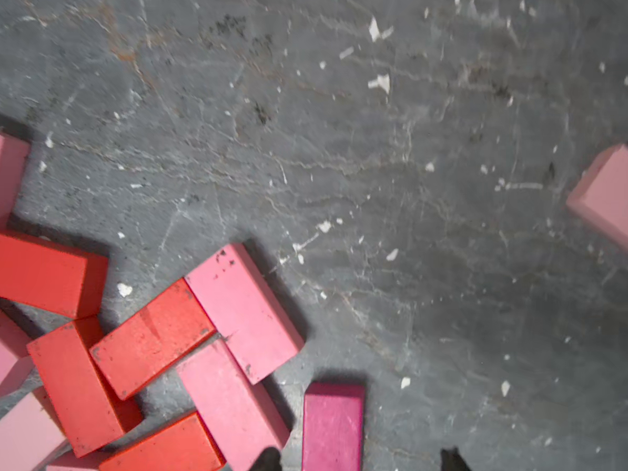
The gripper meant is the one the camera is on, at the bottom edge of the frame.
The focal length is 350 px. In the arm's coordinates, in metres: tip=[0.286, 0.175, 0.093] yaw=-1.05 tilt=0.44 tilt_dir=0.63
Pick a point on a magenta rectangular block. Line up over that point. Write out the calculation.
Magenta rectangular block: pixel (335, 402)
Spot straight below the gripper: (375, 364)
Offset right in the image ≈ -0.019 m
Offset up in the image ≈ -0.013 m
Image right, in the arm's axes = (cos(yaw), sin(yaw)) = (cos(-1.05), sin(-1.05)) = (0.498, -0.867)
Image up, in the arm's axes = (-sin(yaw), cos(yaw)) = (0.867, 0.498)
Move = offset right * image right + offset up * image up = -0.019 * (0.498, -0.867) + (-0.013) * (0.867, 0.498) = (-0.021, 0.010) m
New position = tip + move = (0.286, 0.175) + (-0.021, 0.010) = (0.265, 0.185) m
Length of the move = sqrt((-0.021)^2 + 0.010^2) = 0.023 m
Lined up before moving (within 0.02 m)? 0.023 >= 0.02, so no
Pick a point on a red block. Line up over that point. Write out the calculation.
Red block: pixel (97, 417)
Spot straight below the gripper: (375, 364)
Offset right in the image ≈ -0.141 m
Offset up in the image ≈ -0.025 m
Image right, in the arm's axes = (cos(yaw), sin(yaw)) = (cos(-1.05), sin(-1.05)) = (0.498, -0.867)
Image up, in the arm's axes = (-sin(yaw), cos(yaw)) = (0.867, 0.498)
Move = offset right * image right + offset up * image up = -0.141 * (0.498, -0.867) + (-0.025) * (0.867, 0.498) = (-0.092, 0.110) m
New position = tip + move = (0.286, 0.175) + (-0.092, 0.110) = (0.194, 0.285) m
Length of the move = sqrt((-0.092)^2 + 0.110^2) = 0.143 m
Lined up before moving (within 0.02 m)? 0.143 >= 0.02, so no
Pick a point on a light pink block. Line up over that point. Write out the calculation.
Light pink block: pixel (626, 198)
Spot straight below the gripper: (375, 364)
Offset right in the image ≈ 0.113 m
Offset up in the image ≈ 0.077 m
Image right, in the arm's axes = (cos(yaw), sin(yaw)) = (cos(-1.05), sin(-1.05)) = (0.498, -0.867)
Image up, in the arm's axes = (-sin(yaw), cos(yaw)) = (0.867, 0.498)
Move = offset right * image right + offset up * image up = 0.113 * (0.498, -0.867) + 0.077 * (0.867, 0.498) = (0.123, -0.060) m
New position = tip + move = (0.286, 0.175) + (0.123, -0.060) = (0.409, 0.115) m
Length of the move = sqrt(0.123^2 + (-0.060)^2) = 0.137 m
Lined up before moving (within 0.02 m)? 0.137 >= 0.02, so no
